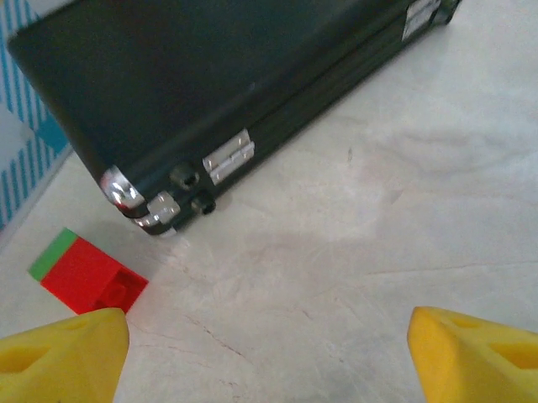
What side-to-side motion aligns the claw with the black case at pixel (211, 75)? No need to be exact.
30 mm to the left
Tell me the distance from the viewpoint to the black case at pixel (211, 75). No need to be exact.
184 mm
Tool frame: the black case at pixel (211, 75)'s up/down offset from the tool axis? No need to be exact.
55 mm up
